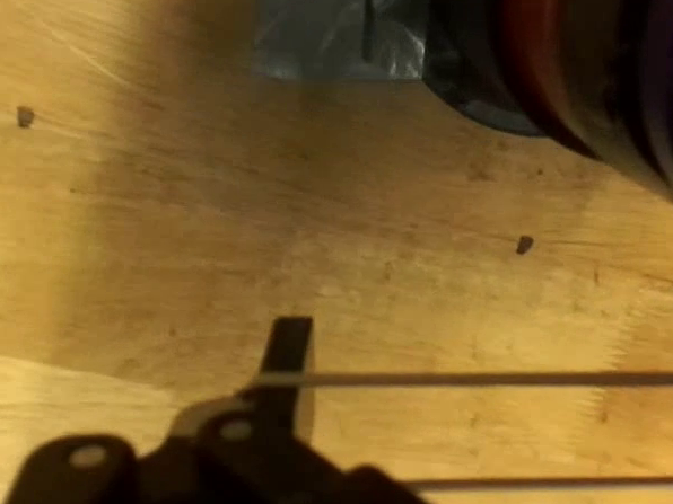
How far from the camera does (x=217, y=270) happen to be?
0.260m

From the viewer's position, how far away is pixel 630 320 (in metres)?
0.278

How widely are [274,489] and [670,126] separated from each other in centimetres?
7.0

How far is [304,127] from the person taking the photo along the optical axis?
0.242 m

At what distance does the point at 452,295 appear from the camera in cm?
26.9

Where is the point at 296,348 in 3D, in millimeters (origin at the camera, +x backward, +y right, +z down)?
(-142, -7, 17)

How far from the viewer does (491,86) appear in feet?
0.768

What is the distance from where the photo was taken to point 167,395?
10.93 inches

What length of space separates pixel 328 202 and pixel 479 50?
74mm

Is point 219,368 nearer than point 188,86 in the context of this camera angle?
No

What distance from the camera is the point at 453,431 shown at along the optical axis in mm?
293

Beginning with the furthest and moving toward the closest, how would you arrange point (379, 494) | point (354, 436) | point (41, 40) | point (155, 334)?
point (354, 436) > point (155, 334) > point (41, 40) > point (379, 494)

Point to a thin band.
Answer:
(535, 379)

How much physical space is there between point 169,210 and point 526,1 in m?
0.133

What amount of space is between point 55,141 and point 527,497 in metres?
0.205

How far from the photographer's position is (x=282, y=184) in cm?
24.9

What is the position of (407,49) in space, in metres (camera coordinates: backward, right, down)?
(-0.232, 0.020, -0.058)

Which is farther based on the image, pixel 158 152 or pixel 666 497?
pixel 666 497
